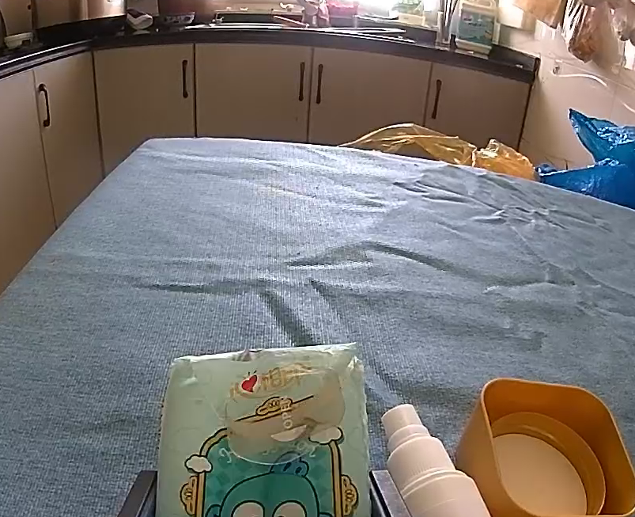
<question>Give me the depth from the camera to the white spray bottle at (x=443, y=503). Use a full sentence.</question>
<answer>The distance from the camera to the white spray bottle at (x=443, y=503) is 12.8 centimeters.</answer>
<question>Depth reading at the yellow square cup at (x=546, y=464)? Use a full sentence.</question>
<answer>The yellow square cup at (x=546, y=464) sits 16.5 centimeters from the camera.</answer>
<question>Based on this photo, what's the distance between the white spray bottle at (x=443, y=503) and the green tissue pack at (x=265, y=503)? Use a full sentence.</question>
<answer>Measured in 3D, the distance from the white spray bottle at (x=443, y=503) to the green tissue pack at (x=265, y=503) is 6.5 centimeters.</answer>
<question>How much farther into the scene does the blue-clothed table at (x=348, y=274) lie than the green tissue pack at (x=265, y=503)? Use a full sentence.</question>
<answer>The depth of the blue-clothed table at (x=348, y=274) exceeds that of the green tissue pack at (x=265, y=503) by 19.2 centimeters.</answer>
